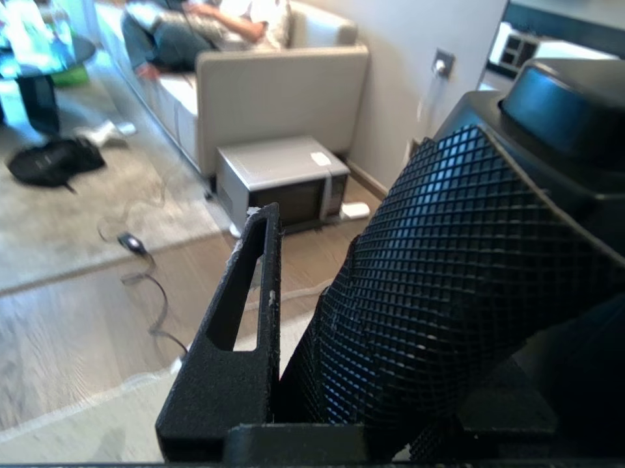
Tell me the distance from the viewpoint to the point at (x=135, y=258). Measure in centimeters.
156.8 centimeters
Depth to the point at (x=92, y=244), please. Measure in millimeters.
1595 millimeters
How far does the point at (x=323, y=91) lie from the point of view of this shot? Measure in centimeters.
193.4 centimeters
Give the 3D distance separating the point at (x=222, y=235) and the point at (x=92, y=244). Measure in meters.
0.503 meters
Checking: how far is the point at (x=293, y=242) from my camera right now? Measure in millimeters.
1777 millimeters
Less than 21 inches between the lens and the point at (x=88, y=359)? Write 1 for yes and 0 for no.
0
